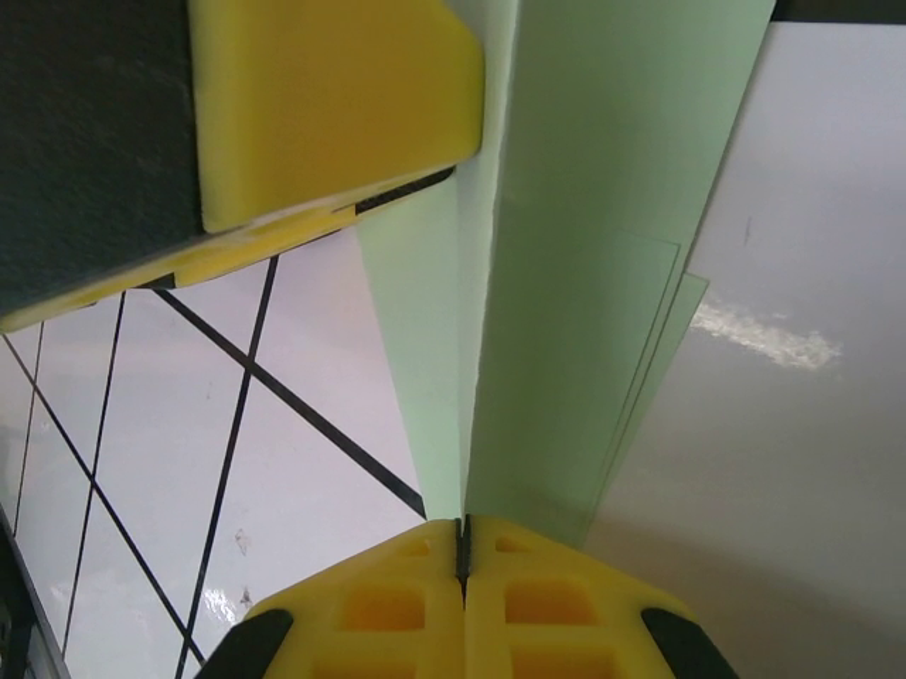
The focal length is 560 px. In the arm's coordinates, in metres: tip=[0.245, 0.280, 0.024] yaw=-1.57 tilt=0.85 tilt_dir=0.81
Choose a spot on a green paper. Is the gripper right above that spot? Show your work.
Green paper: pixel (630, 85)
Going straight down, the gripper lands at: (512, 534)
Offset right in the picture ≈ 0.029 m
Offset up in the picture ≈ 0.073 m
Picture right, in the arm's axes = (cos(yaw), sin(yaw)) = (cos(-1.57), sin(-1.57)) = (0.001, -1.000)
Picture up, in the arm's axes = (-sin(yaw), cos(yaw)) = (1.000, 0.001)
Move = offset right × picture right + offset up × picture up = 0.029 × (0.001, -1.000) + 0.073 × (1.000, 0.001) = (0.073, -0.029) m
Goal = tip + move = (0.245, 0.280) + (0.073, -0.029) = (0.318, 0.251) m
Length of the move = √(0.073² + (-0.029)²) = 0.079 m
Lined up (within 0.02 m)? 0.079 ≥ 0.02, so no
